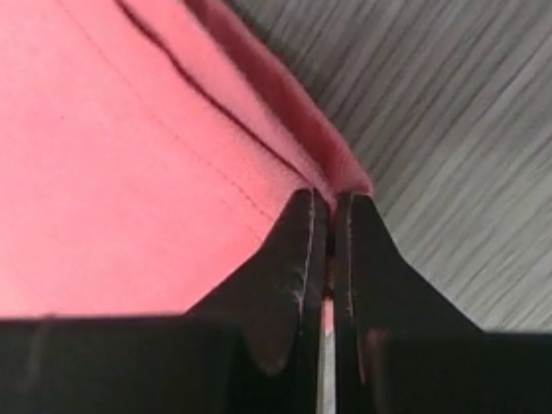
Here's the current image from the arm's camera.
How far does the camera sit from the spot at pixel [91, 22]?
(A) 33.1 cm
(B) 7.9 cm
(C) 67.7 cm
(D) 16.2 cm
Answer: D
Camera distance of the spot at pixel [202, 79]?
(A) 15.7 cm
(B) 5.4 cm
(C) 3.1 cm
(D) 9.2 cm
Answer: A
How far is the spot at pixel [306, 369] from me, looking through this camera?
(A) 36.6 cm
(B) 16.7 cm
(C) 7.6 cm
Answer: C
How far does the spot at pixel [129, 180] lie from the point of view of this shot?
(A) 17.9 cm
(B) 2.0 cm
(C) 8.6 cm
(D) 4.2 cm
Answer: A
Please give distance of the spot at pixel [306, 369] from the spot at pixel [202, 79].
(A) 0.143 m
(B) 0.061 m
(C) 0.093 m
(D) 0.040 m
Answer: C
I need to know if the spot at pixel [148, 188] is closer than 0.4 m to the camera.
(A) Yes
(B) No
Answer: A
